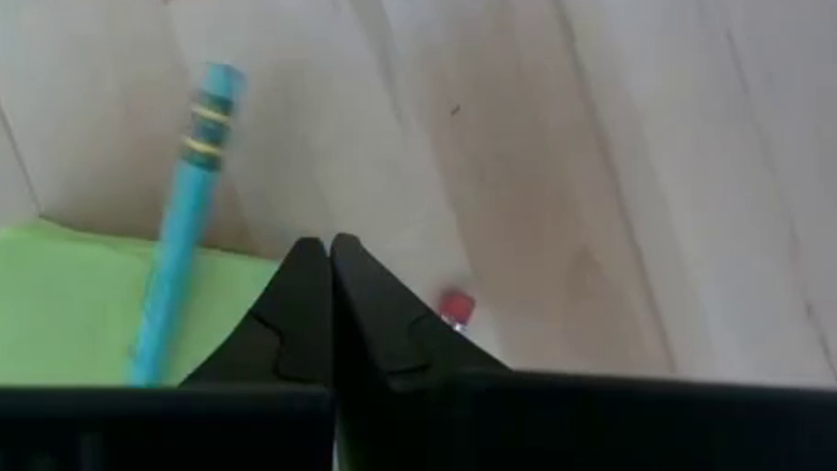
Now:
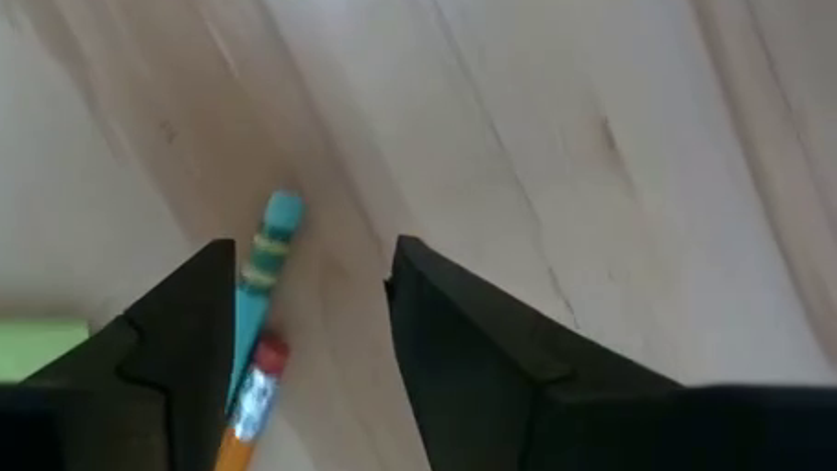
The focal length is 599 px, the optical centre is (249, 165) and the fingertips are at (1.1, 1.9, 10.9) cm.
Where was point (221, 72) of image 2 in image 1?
[510, 59]
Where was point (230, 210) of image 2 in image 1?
[496, 186]
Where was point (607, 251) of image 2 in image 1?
out of view
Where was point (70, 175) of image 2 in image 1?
[356, 136]
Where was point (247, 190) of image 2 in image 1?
[516, 172]
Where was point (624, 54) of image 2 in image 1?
out of view
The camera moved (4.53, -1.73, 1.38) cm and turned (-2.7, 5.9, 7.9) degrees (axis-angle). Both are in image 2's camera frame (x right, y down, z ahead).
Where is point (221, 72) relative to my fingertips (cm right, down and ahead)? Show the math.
Match in image 1: (510, 59)
Lens distortion: small
With the camera's turn undone = (510, 59) rotated by (2.7, -5.9, -7.9) degrees = (424, 4)
Shift in x = 424 - 221 = 203 px
Pixels from centre = 424 - 249 = 175 px
Depth = (focal length × move right - pixels from centre × move ahead) / shift = (599 × 4.53 - 175 × 1.38) / 203 = (2713.47 - 241.5) / 203 = 2471.97 / 203 = 12.2 cm
Right of the camera = (x - centre x) × depth / focal length = (221 - 249) × 12.2 / 599 = -0.6 cm
Down from the camera = (y - centre y) × depth / focal length = (72 - 165) × 12.2 / 599 = -1.9 cm
Offset = (right, down, depth) - fingertips = (-0.6, -1.9, 12.2) - (1.1, 1.9, 10.9) = (-1.7, -3.8, 1.3) cm
Between the fingers? no
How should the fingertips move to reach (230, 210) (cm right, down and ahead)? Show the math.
Match in image 1: (496, 186)
Lens distortion: small
With the camera's turn undone = (496, 186) rotated by (2.7, -5.9, -7.9) degrees = (425, 129)
Shift in x = 425 - 230 = 195 px
Pixels from centre = 425 - 249 = 176 px
Depth = (focal length × move right - pixels from centre × move ahead) / shift = (599 × 4.53 - 176 × 1.38) / 195 = (2713.47 - 242.88) / 195 = 2470.59 / 195 = 12.7 cm
Right of the camera = (x - centre x) × depth / focal length = (230 - 249) × 12.7 / 599 = -0.4 cm
Down from the camera = (y - centre y) × depth / focal length = (210 - 165) × 12.7 / 599 = 1.0 cm
Offset = (right, down, depth) - fingertips = (-0.4, 1.0, 12.7) - (1.1, 1.9, 10.9) = (-1.5, -0.9, 1.8) cm
Between the fingers? no
